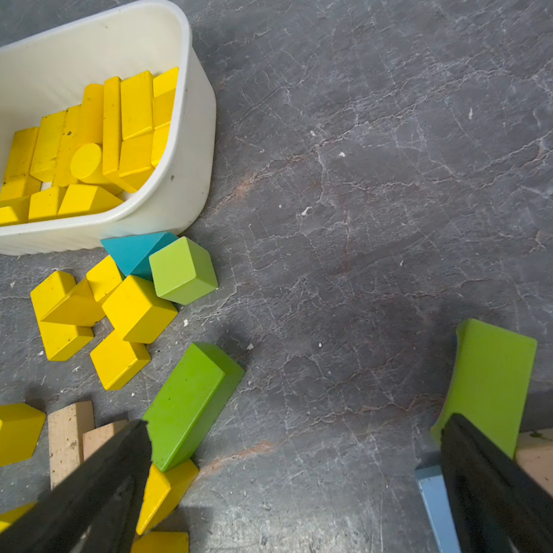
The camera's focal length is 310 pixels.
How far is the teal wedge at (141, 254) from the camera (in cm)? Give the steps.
Real span ~ 2.8 cm
Opposite edges: (139, 235), (144, 278)
Span in pixels = sqrt((144 - 139)**2 + (278 - 235)**2) = 43 px
Distance = focal length * real span / span in pixels = 310 * 2.8 / 43 = 20.2 cm
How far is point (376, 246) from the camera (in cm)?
20.2
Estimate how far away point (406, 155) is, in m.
0.212
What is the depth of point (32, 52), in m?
0.260
